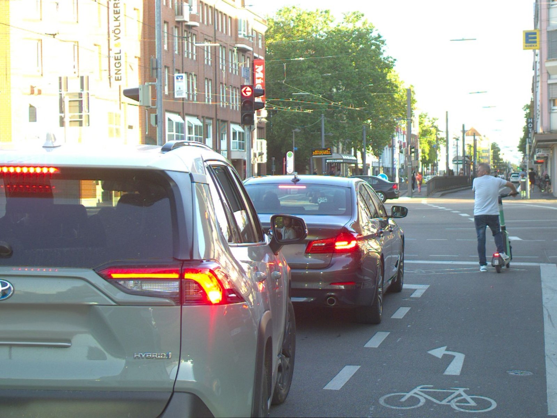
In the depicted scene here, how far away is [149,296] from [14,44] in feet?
223

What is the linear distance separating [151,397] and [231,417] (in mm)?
387

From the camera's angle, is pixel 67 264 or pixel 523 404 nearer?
pixel 67 264

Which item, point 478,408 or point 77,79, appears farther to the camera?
point 77,79

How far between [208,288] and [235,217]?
45.1 inches

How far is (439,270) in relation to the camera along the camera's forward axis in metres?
18.3

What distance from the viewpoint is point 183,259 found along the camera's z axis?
424cm

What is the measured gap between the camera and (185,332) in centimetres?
430

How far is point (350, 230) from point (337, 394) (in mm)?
2864

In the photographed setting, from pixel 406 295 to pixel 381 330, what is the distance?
301cm

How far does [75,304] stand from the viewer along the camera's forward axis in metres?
4.26

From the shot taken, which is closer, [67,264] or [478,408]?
[67,264]

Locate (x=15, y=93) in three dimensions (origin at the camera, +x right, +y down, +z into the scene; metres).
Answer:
(-15.41, -6.69, 69.94)

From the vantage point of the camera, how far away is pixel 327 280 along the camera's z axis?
1091 centimetres

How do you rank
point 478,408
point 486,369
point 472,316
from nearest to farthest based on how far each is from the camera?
point 478,408, point 486,369, point 472,316

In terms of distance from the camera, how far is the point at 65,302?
4.28m

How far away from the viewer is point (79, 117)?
6893 cm

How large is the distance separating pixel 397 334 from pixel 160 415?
7.34 metres

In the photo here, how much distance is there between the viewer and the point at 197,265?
438 centimetres

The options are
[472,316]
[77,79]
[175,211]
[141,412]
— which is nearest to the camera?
[141,412]

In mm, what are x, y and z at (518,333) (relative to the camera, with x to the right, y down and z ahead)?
(2327, 1197, 11544)

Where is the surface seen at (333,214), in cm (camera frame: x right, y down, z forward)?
(52, 5, 1127)

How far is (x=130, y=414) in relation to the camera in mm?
4297
